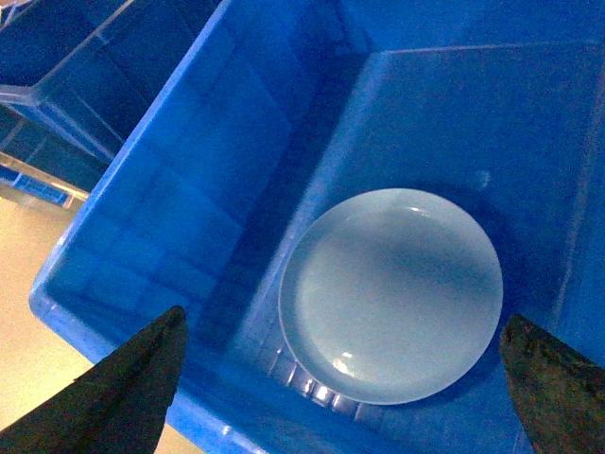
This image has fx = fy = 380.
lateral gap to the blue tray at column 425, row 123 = right 11.3 cm
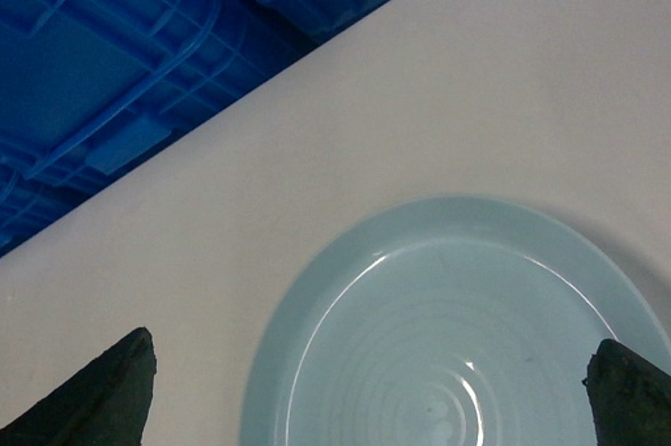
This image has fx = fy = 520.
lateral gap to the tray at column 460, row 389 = right 4.3 cm
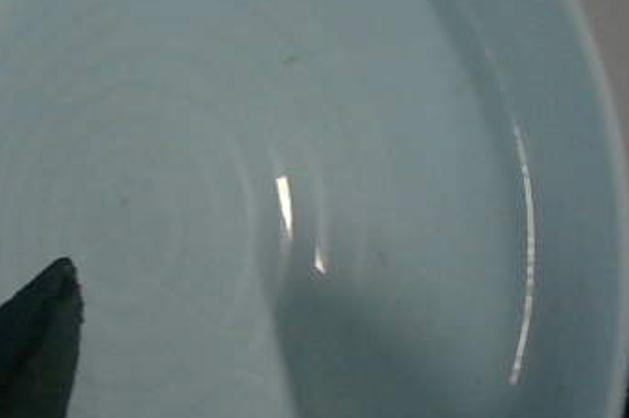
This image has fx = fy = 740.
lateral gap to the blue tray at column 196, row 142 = left 2.2 cm
